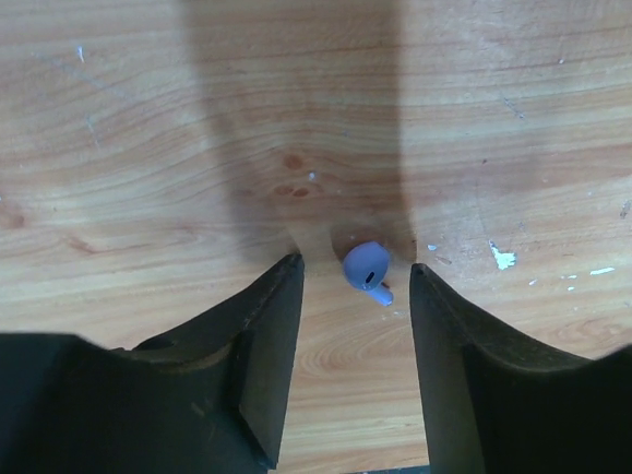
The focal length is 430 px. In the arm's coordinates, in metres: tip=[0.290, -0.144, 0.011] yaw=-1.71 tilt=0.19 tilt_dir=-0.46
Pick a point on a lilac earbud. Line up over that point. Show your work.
Lilac earbud: pixel (366, 263)
Spot straight below the gripper: (352, 268)
Gap right in the picture ≈ 0.004 m
Gap up in the picture ≈ 0.005 m
Picture right, in the arm's axes = (cos(yaw), sin(yaw)) = (cos(-1.71), sin(-1.71)) = (-0.139, -0.990)
Picture up, in the arm's axes = (-sin(yaw), cos(yaw)) = (0.990, -0.139)
Move = gap right × picture right + gap up × picture up = 0.004 × (-0.139, -0.990) + 0.005 × (0.990, -0.139) = (0.004, -0.005) m
New position = tip + move = (0.290, -0.144) + (0.004, -0.005) = (0.294, -0.149) m
Distance to move = √(0.004² + (-0.005)²) = 0.006 m
Lined up before the move (within 0.02 m)? 0.006 < 0.02, so yes
